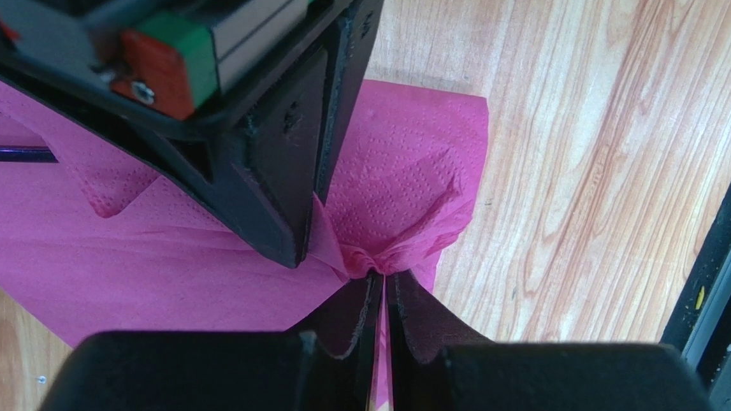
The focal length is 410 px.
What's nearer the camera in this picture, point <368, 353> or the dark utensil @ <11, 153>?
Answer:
I'd say point <368, 353>.
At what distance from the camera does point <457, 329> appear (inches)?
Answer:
Roughly 3in from the viewpoint.
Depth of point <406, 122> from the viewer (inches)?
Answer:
About 6in from the camera.
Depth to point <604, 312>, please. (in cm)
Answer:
Roughly 18cm from the viewpoint.
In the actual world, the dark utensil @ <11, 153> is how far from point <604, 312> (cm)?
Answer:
roughly 23cm
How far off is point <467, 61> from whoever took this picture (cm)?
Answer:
Depth: 14cm.
